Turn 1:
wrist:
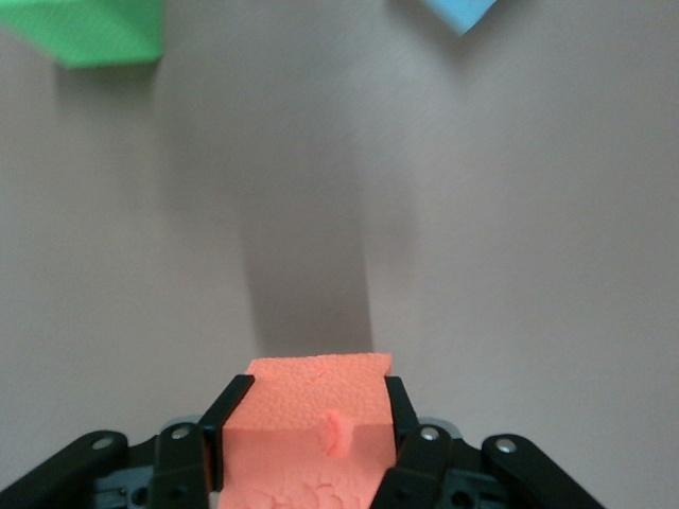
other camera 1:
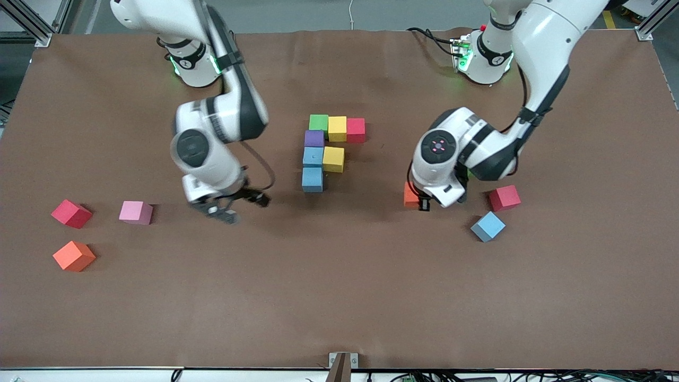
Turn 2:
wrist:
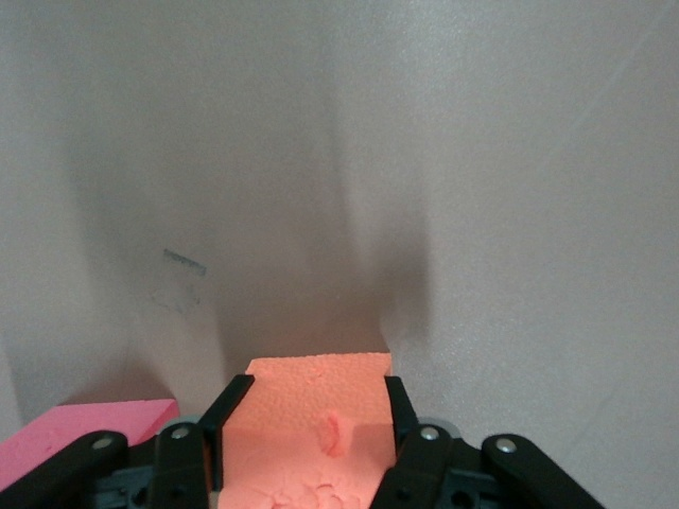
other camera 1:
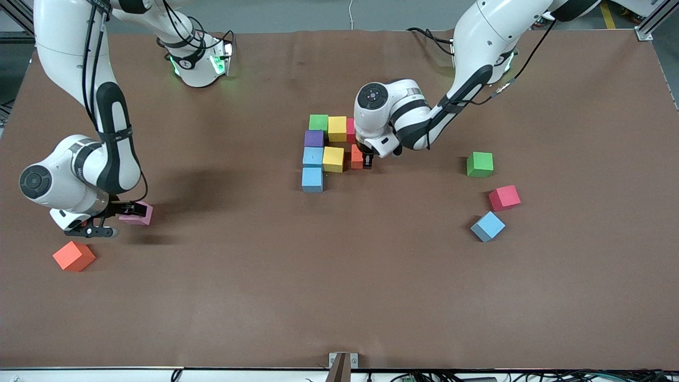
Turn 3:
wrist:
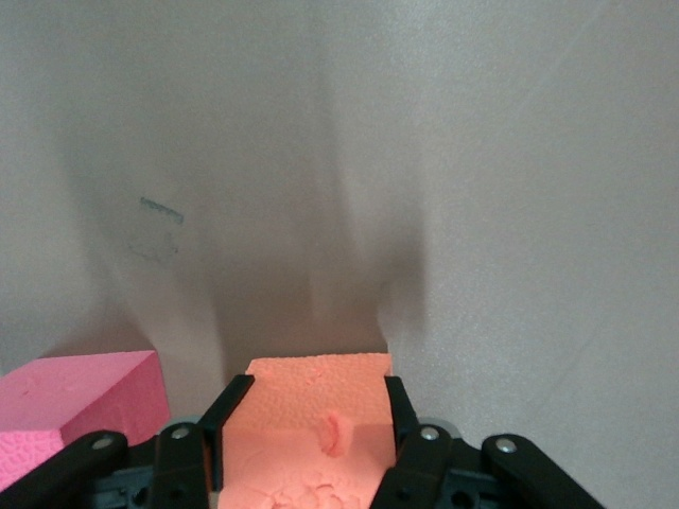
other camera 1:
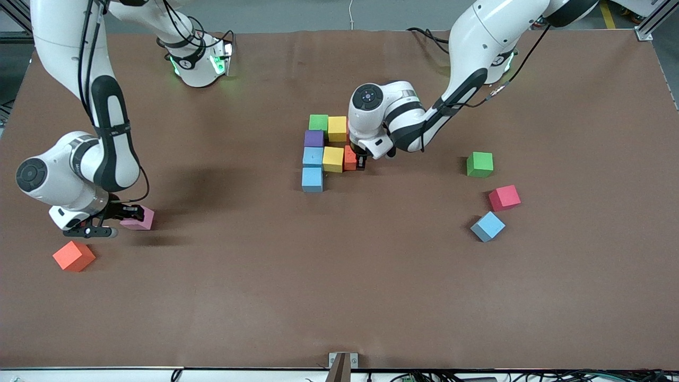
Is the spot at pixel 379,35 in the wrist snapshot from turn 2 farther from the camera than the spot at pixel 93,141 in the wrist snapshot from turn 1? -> no
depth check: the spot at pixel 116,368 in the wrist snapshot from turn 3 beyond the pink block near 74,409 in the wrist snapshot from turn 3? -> yes
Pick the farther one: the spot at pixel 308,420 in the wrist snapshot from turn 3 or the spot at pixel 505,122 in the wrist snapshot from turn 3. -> the spot at pixel 505,122 in the wrist snapshot from turn 3
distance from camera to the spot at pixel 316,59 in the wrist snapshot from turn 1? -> 235 mm
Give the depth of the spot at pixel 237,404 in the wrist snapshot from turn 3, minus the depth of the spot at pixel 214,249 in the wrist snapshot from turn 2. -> -34 mm
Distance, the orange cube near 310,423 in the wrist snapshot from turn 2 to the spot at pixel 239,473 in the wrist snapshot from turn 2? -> 26 mm
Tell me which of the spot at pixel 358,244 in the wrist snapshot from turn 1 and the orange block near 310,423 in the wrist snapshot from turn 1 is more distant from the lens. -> the spot at pixel 358,244 in the wrist snapshot from turn 1
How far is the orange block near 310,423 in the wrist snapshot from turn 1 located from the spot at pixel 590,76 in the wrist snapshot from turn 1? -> 229 mm
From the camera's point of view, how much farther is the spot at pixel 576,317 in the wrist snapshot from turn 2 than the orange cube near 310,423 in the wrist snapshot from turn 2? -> 39 mm
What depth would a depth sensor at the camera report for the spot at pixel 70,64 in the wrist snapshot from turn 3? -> 163 mm
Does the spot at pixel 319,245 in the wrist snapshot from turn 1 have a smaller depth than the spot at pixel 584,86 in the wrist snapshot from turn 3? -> no
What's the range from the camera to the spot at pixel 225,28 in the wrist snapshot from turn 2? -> 159 mm
